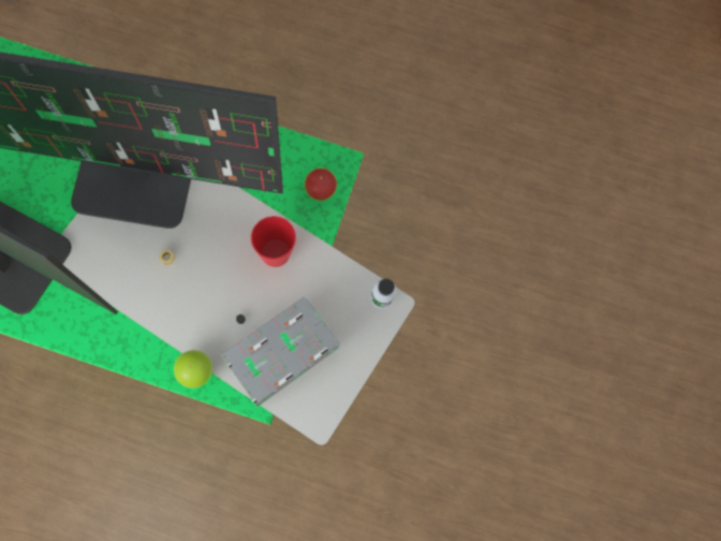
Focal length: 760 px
**Question:** how much further is the spot at (4, 438) than the cup at (274, 240) from the cam
**Answer:** about 1.9 ft

**Question:** how much further is the spot at (56, 434) than the bottle at (383, 293) from the cam
**Answer:** about 2.3 ft

**Question:** how much further is the spot at (562, 380) than the spot at (12, 263) from the cam
**Answer:** about 2.6 ft

